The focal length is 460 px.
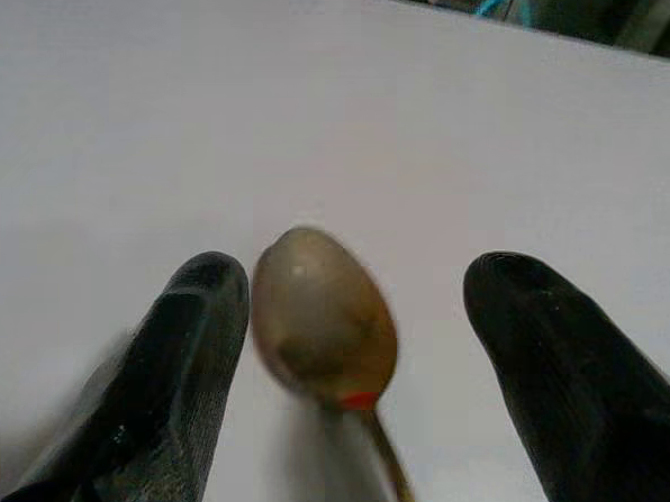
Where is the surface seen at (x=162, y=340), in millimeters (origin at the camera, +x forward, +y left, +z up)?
(67, 26, -13)

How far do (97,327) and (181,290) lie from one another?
6.6 cm

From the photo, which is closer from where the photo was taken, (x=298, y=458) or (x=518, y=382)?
(x=518, y=382)

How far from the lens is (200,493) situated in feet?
0.241

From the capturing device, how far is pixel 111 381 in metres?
0.063

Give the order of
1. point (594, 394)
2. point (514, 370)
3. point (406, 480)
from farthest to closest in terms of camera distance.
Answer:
1. point (406, 480)
2. point (514, 370)
3. point (594, 394)

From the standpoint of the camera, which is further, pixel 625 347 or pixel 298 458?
pixel 298 458

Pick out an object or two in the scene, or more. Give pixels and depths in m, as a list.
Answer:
- spoon (322, 321): 0.149 m

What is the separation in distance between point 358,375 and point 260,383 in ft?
0.095

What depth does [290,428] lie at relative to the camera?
0.122 meters

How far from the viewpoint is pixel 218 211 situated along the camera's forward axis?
0.555 feet

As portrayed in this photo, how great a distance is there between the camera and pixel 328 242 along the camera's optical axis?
0.553 feet

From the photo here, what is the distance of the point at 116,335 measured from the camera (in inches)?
5.08

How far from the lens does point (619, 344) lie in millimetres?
69

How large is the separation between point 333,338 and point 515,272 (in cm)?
7.0

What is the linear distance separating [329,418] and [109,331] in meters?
0.068

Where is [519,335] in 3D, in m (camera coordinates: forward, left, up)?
(0.080, -0.032, -0.015)

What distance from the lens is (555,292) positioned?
8.1 cm
